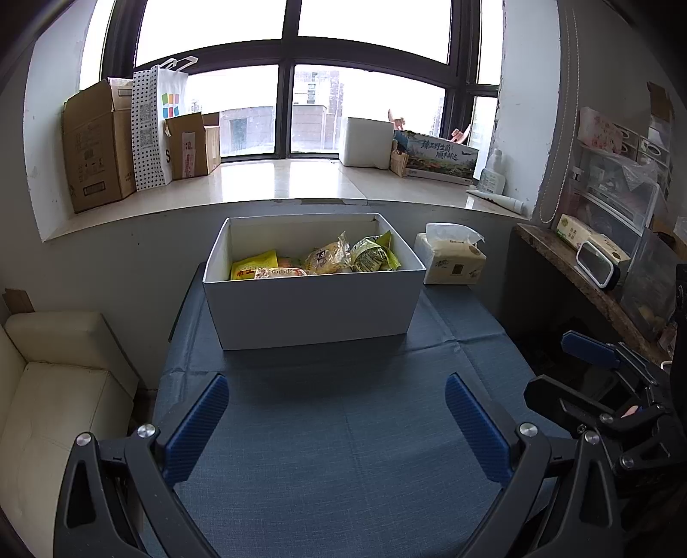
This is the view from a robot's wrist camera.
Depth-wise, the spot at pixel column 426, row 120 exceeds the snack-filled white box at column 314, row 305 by 23.6 inches.
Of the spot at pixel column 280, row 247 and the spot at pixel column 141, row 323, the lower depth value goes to the spot at pixel column 280, row 247.
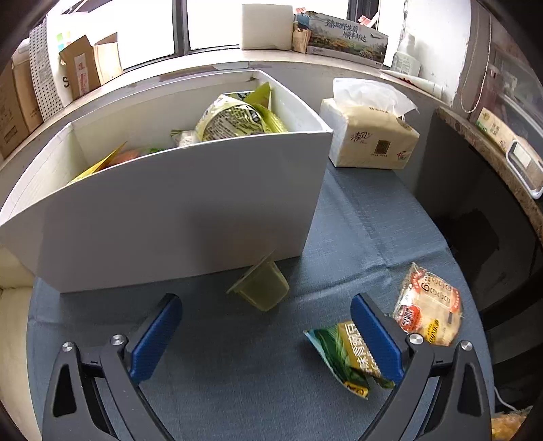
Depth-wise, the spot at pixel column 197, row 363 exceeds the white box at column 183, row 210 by 0.8 inches.
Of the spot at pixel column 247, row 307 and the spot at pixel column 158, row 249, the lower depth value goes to the spot at pixel column 158, row 249.
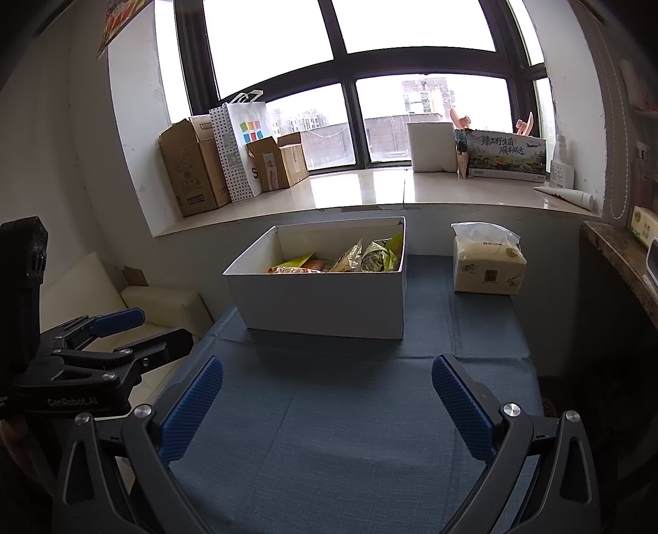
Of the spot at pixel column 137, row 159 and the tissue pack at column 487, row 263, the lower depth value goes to the tissue pack at column 487, row 263.
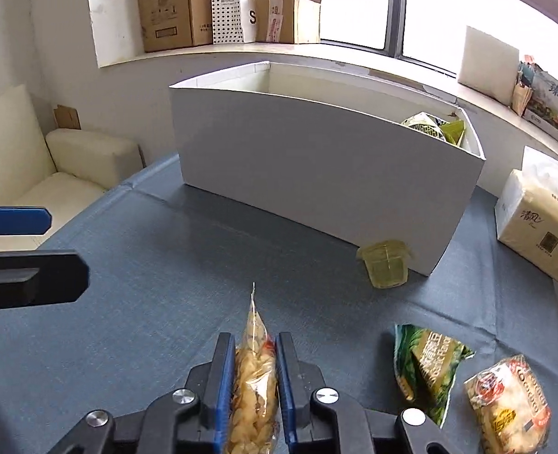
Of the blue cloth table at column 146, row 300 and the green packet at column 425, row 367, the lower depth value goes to the green packet.
